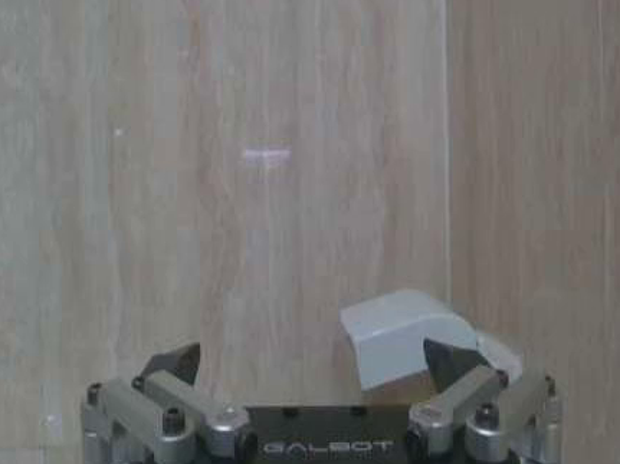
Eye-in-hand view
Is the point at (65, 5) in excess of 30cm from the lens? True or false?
true
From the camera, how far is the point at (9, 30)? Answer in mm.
It's roughly 488mm from the lens.
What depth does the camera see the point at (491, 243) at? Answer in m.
I'd estimate 0.49m.
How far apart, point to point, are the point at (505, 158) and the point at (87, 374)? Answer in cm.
Best guess: 48cm.
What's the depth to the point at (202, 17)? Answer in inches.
Depth: 20in.
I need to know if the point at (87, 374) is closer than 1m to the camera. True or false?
true
